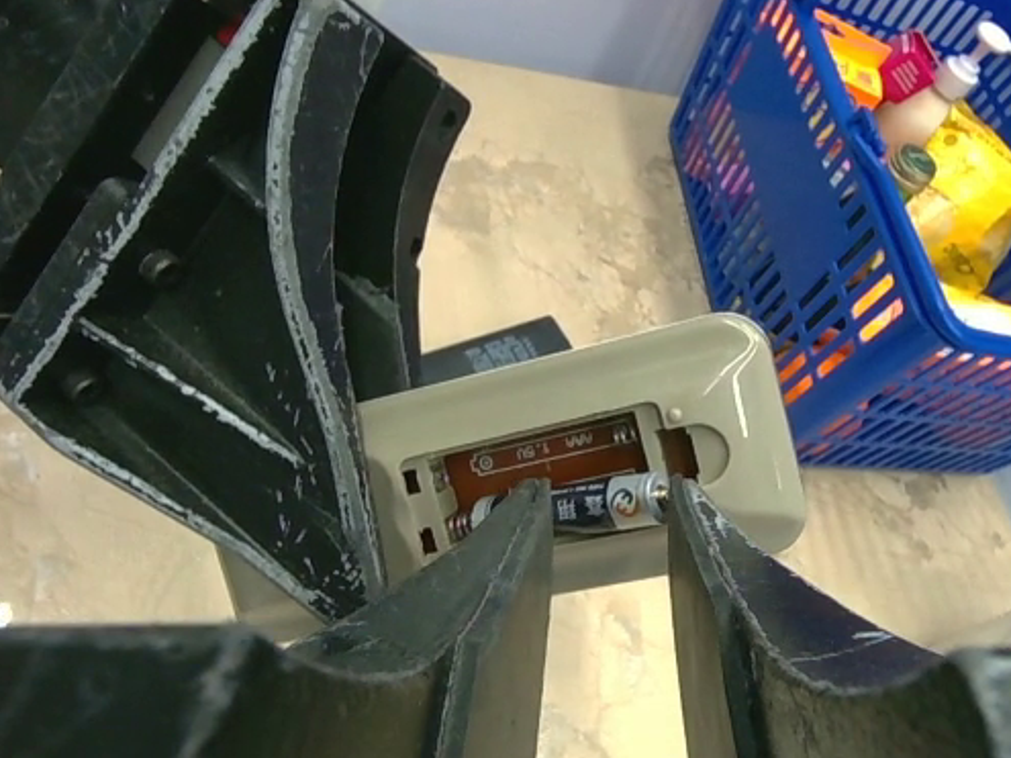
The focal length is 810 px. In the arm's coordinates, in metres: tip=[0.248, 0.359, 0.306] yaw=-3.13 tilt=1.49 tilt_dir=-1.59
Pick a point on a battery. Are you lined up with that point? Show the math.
Battery: at (615, 503)
Going straight down, the gripper lands at: (595, 510)
Error right in the picture ≈ 0.004 m
Error up in the picture ≈ 0.001 m
Picture right, in the arm's axes = (cos(yaw), sin(yaw)) = (cos(-3.13), sin(-3.13)) = (-1.000, -0.012)
Picture up, in the arm's axes = (-sin(yaw), cos(yaw)) = (0.012, -1.000)
Move = error right × picture right + error up × picture up = 0.004 × (-1.000, -0.012) + 0.001 × (0.012, -1.000) = (-0.004, -0.001) m
Target = tip + move = (0.248, 0.359) + (-0.004, -0.001) = (0.244, 0.358) m
Length of the move = √((-0.004)² + (-0.001)²) = 0.004 m
Lined up (within 0.02 m)? 0.004 < 0.02, so yes
